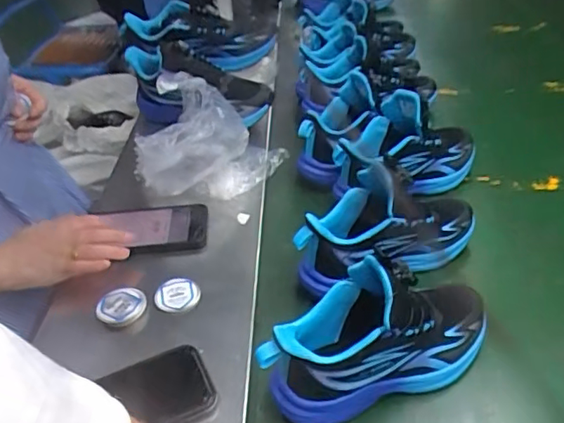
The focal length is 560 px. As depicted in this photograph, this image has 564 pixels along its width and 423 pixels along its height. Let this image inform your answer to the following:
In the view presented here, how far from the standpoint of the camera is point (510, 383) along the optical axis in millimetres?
549

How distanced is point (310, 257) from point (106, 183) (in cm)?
75.2

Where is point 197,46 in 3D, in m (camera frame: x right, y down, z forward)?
(-0.147, -0.286, 0.966)

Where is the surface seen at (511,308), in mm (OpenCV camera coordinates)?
(257, 109, 623)

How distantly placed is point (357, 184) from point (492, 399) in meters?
0.269

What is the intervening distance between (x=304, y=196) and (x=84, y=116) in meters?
0.961

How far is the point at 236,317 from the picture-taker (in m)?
0.605

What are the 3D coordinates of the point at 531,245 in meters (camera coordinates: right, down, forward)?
(0.314, 0.043, 0.700)

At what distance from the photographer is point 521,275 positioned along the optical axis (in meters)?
0.662

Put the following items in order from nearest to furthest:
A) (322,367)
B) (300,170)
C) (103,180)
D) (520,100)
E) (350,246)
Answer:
(322,367) < (350,246) < (300,170) < (520,100) < (103,180)

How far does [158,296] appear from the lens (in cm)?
64.1

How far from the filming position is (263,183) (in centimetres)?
80.6

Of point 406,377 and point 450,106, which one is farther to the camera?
point 450,106

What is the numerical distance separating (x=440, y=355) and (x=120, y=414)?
0.348 metres

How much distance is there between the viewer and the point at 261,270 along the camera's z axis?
2.347ft

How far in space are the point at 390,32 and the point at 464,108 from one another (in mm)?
279

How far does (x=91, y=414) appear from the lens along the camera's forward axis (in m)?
0.262

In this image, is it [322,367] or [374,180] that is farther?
[374,180]

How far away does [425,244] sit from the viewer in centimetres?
65.1

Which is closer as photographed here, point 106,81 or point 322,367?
point 322,367

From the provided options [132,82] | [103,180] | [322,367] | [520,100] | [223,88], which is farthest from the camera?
[132,82]

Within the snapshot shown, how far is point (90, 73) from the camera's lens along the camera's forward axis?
169.4 centimetres

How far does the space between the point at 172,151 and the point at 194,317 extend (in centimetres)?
24.2
